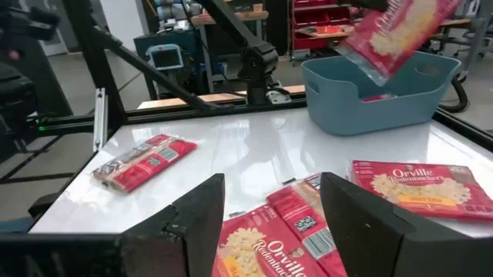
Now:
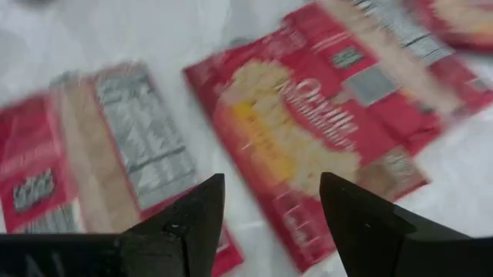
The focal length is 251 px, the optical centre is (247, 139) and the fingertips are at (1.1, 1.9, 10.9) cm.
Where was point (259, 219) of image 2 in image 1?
out of view
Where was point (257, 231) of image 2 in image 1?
out of view
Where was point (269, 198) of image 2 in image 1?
out of view
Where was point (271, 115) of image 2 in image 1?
[248, 266]
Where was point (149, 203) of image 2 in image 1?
out of view
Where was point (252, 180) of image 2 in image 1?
out of view
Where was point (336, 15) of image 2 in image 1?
[301, 193]
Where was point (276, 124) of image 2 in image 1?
[250, 272]
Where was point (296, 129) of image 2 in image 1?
[264, 276]
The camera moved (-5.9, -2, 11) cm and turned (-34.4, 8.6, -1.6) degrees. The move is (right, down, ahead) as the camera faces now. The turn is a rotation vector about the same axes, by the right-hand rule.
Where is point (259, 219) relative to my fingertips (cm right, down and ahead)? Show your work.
Same point in image 1: out of view, so can't triangulate
Depth ≈ 15.0 cm
Right of the camera = (x - centre x) · depth / focal length = (259 - 247) · 15.0 / 251 = 0.7 cm
Down from the camera = (y - centre y) · depth / focal length = (219 - 139) · 15.0 / 251 = 4.8 cm
From the fingertips = (right, down, depth) - fingertips = (0.7, 4.8, 15.0) - (1.1, 1.9, 10.9) = (-0.4, 2.9, 4.1) cm
Is that point where the fingertips would close? no
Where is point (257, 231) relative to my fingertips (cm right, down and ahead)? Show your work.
Same point in image 1: out of view, so can't triangulate
Depth ≈ 14.7 cm
Right of the camera = (x - centre x) · depth / focal length = (257 - 247) · 14.7 / 251 = 0.6 cm
Down from the camera = (y - centre y) · depth / focal length = (231 - 139) · 14.7 / 251 = 5.4 cm
From the fingertips = (right, down, depth) - fingertips = (0.6, 5.4, 14.7) - (1.1, 1.9, 10.9) = (-0.5, 3.5, 3.8) cm
Is that point where the fingertips would close? no
